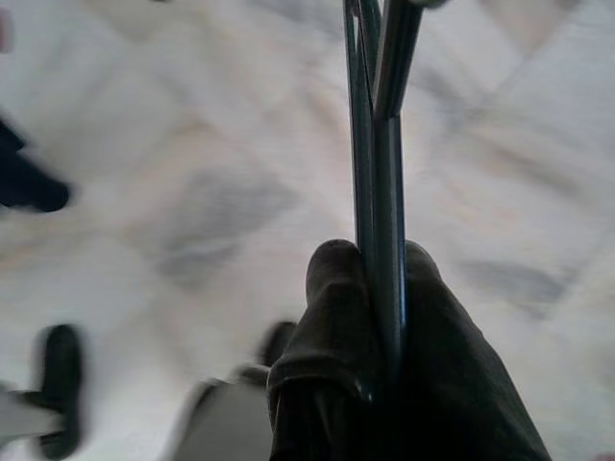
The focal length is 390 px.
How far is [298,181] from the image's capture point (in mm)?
672

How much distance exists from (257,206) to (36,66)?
525 mm

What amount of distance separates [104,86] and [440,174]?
0.653m

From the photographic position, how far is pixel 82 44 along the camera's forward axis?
0.758m

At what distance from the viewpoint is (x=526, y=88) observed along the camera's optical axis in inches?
29.45

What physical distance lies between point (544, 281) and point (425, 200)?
241 millimetres

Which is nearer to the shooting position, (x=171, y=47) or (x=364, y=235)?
(x=364, y=235)

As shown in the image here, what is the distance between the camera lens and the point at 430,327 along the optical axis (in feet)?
0.215

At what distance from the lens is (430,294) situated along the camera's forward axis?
0.072 m

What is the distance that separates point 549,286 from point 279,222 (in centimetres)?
46.7

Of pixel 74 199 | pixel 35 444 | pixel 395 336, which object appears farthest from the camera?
pixel 74 199

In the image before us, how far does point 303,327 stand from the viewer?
0.066 meters

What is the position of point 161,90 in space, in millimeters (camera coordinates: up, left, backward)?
(259, 280, -742)

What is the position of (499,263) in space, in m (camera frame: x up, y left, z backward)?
(-0.064, -0.324, -0.661)

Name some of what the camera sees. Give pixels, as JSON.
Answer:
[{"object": "hanger", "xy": [377, 115]}]

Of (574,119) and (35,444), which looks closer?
(35,444)

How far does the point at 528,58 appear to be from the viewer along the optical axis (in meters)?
0.759

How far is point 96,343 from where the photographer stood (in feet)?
1.982
